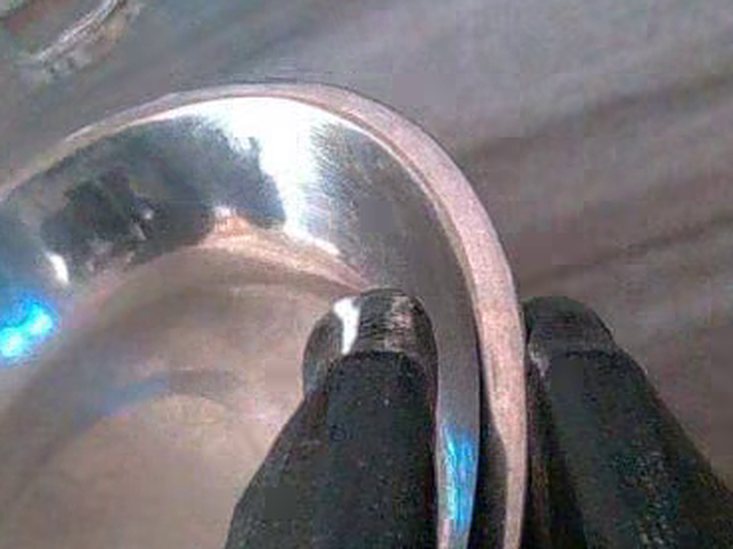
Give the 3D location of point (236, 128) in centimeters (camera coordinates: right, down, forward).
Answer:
(-2.4, -2.7, 15.1)

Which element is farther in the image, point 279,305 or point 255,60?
point 255,60

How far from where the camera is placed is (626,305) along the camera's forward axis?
121 mm

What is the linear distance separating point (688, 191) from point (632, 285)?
0.020 meters

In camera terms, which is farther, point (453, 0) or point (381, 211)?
point (453, 0)

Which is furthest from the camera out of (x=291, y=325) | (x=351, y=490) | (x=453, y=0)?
(x=453, y=0)

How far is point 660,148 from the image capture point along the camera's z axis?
0.140m

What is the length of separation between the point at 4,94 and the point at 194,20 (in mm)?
123

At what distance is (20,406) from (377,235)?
93mm

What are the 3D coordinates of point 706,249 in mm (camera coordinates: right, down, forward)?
(52, -4, 121)

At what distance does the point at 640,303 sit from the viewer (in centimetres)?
12.0

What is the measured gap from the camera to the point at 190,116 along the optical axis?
0.157 meters

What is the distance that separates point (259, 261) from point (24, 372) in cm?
6.1

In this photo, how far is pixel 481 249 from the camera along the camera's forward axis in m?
0.099

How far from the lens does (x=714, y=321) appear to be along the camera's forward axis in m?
0.112

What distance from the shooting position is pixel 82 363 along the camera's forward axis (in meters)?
0.178

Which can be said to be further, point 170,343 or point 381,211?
point 170,343

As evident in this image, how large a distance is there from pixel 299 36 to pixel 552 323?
18.9cm

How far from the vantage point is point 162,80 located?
0.291 m

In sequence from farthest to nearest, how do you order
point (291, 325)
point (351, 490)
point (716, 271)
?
1. point (291, 325)
2. point (716, 271)
3. point (351, 490)

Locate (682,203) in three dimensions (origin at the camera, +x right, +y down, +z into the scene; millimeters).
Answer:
(51, -12, 129)

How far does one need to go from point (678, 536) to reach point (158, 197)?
0.441 ft

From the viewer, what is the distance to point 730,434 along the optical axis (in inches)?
3.92
